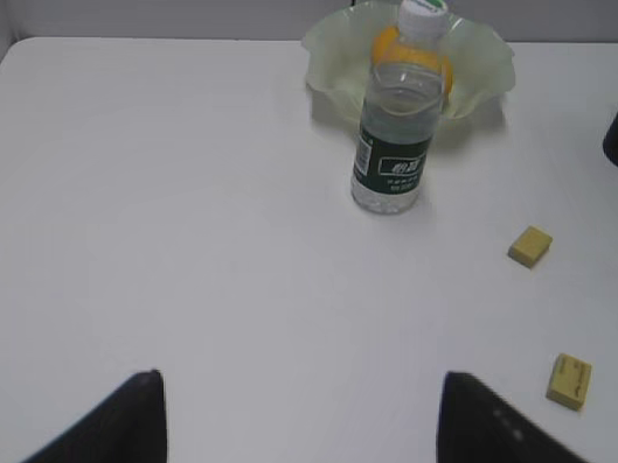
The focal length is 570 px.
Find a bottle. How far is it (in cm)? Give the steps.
Pixel: (402, 105)
Edge pixels: (364, 98), (439, 112)
Span in the image = sqrt((439 - 364)^2 + (112 - 98)^2) = 76 px
Real span ≈ 5.7 cm
Depth = focal length * real span / span in the image = 570 * 5.7 / 76 = 42.8 cm
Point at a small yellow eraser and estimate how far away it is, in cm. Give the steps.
Pixel: (571, 373)
Edge pixels: (563, 404), (576, 358)
Span in the image = sqrt((576 - 563)^2 + (404 - 358)^2) = 48 px
Real span ≈ 3.4 cm
Depth = focal length * real span / span in the image = 570 * 3.4 / 48 = 40.4 cm
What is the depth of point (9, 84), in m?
0.619
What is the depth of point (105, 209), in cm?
49.7
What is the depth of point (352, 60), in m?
0.635
